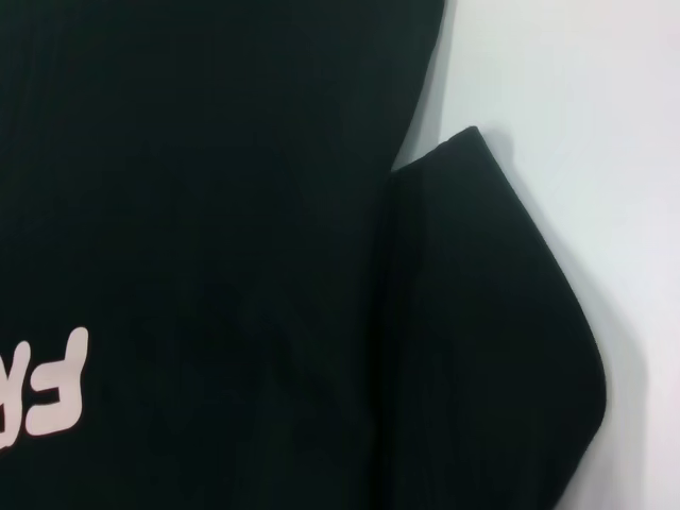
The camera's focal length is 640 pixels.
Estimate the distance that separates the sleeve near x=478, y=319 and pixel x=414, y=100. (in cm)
10

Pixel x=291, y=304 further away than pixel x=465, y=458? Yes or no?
yes

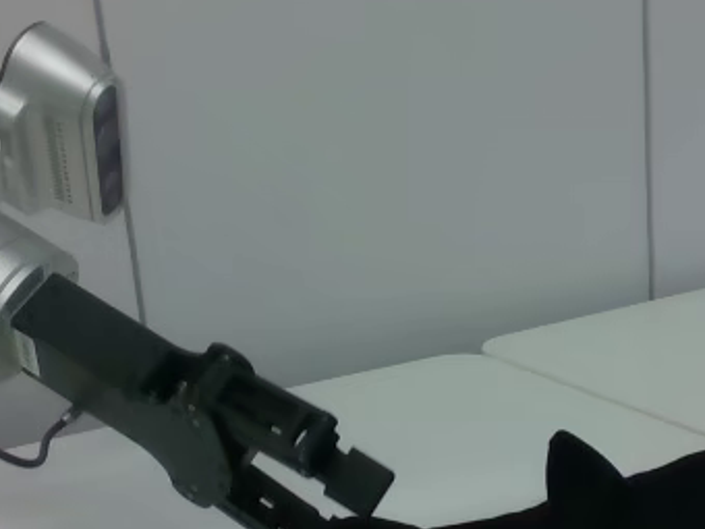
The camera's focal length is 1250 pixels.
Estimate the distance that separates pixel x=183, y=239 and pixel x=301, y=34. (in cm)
16

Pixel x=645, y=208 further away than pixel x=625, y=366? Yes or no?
yes

